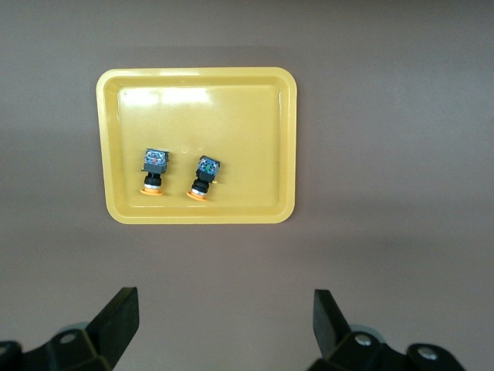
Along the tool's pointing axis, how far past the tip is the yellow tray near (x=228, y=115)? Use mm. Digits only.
383
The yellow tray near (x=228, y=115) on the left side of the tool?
Yes.
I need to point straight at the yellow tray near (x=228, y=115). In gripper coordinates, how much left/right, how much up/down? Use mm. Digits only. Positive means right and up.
[-21, 142]
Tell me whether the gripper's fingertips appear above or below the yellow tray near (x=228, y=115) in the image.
Below.
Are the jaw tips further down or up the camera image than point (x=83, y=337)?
Up.
